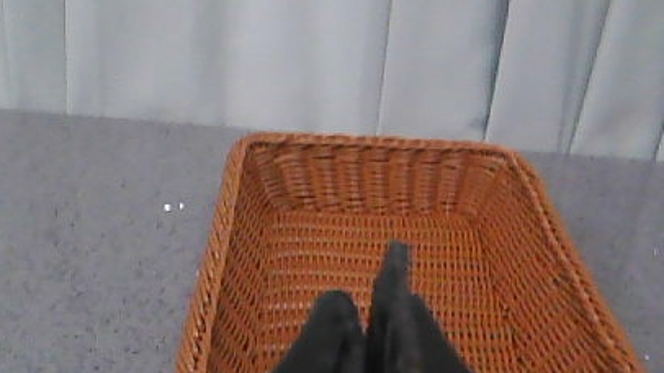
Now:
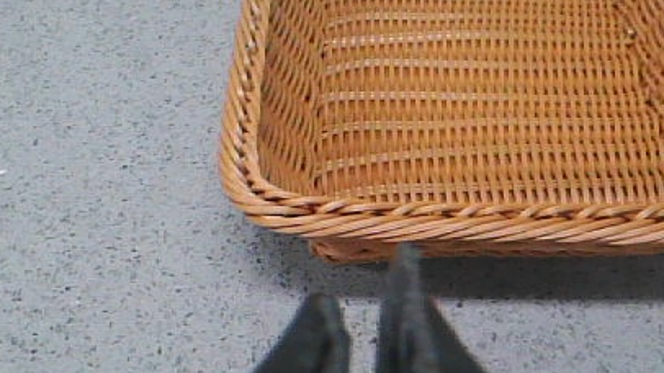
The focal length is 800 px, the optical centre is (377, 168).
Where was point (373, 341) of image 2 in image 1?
out of view
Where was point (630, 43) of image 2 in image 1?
[505, 315]
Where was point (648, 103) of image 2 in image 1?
[519, 360]
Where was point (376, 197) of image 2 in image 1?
out of view
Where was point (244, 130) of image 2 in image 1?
[197, 360]
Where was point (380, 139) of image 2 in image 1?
out of view
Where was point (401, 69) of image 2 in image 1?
hidden
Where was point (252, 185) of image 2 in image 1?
out of view
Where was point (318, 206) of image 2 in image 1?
out of view
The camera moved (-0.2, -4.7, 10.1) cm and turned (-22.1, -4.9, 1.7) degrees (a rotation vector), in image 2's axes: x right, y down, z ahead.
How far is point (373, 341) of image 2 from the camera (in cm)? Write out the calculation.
Same point in image 1: out of view, so can't triangulate
Depth by eye: about 33.6 cm
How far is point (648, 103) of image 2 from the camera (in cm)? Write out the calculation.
Same point in image 1: (519, 360)
Lens distortion: small
Without the rotation = (519, 360) rotated by (22.1, 4.9, -1.7) degrees = (590, 42)
Disparity in y = 42 - 103 = -61 px
Pixels from centre = 42 - 168 = -126 px
Depth = (focal length * move down - pixels from centre * move ahead) / disparity = (800 * (-4.7) - (-126) * 10.1) / (-61) = (-3760 - (-1272.6)) / (-61) = -2487.4 / (-61) = 40.8 cm
